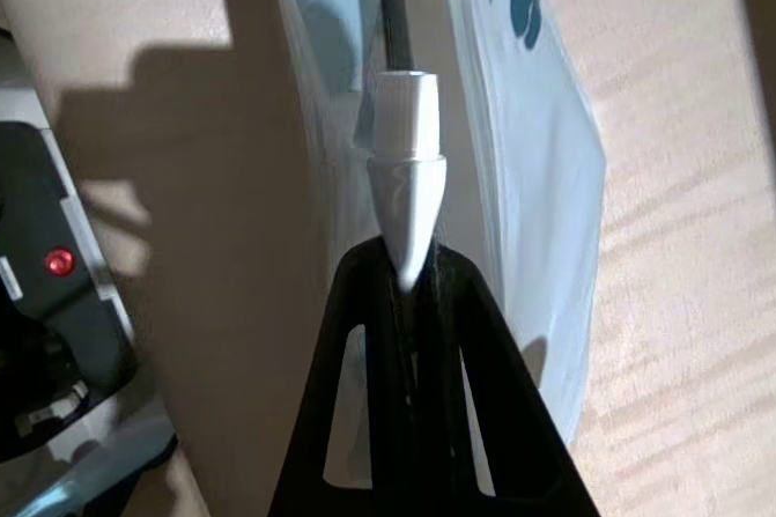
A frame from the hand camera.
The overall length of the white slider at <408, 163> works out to 3.2 cm.
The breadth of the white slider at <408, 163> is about 1.1 cm.
